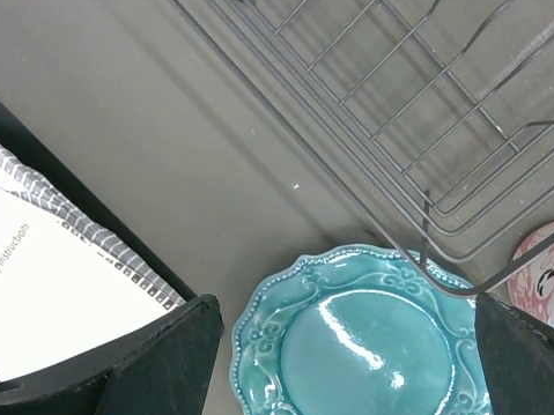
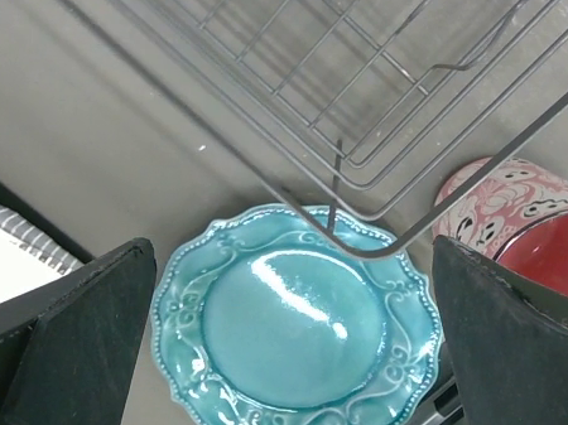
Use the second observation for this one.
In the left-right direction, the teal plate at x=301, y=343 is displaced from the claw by 0.8 centimetres right.
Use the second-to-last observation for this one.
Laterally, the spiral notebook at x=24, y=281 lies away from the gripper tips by 25.8 centimetres left.
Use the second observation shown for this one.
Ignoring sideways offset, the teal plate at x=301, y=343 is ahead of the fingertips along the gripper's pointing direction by 6.4 centimetres.
